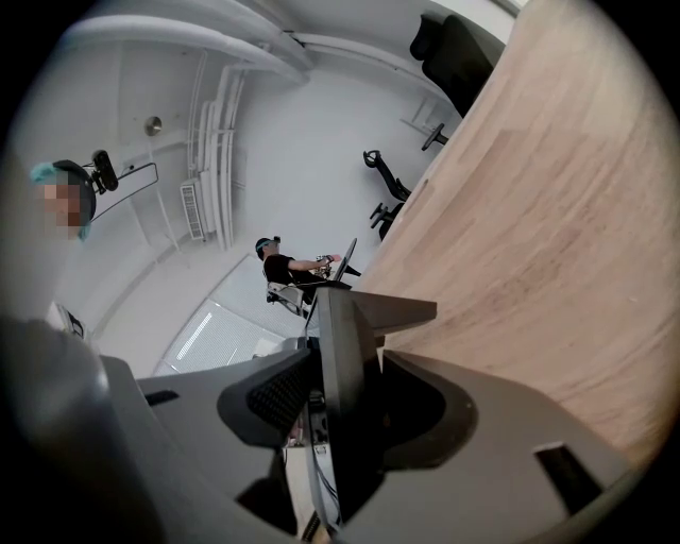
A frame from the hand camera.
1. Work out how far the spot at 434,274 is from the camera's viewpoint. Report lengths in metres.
Around 0.174 m.
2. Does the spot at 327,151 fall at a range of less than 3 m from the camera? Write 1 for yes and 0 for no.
1
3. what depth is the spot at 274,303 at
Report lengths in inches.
Around 95.6 in.
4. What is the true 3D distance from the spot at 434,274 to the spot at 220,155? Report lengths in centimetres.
Around 266.4 cm.
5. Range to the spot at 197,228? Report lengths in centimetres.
Around 185.3 cm.
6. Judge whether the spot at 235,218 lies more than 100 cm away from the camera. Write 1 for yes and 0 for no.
1
